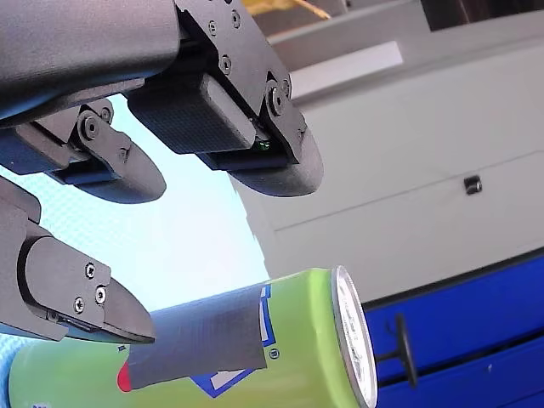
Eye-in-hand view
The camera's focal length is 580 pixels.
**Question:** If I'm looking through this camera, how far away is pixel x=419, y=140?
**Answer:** 219.7 cm

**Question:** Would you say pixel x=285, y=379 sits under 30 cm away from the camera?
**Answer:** Yes

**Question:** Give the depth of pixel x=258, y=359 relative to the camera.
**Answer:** 17.4 cm

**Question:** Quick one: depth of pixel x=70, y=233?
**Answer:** 29.6 cm

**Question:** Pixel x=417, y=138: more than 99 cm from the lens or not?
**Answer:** Yes

